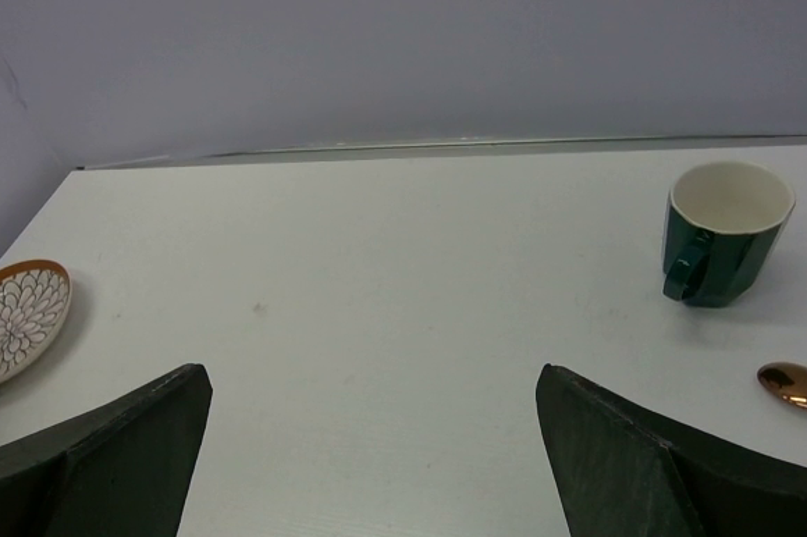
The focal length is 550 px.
### In a top-bottom mirrored copy of this photo, which side shows the mug, right or left?
Right

### If the image were mistakenly rotated a full 360 degrees, which side of centre would the mug land on, left or right?
Right

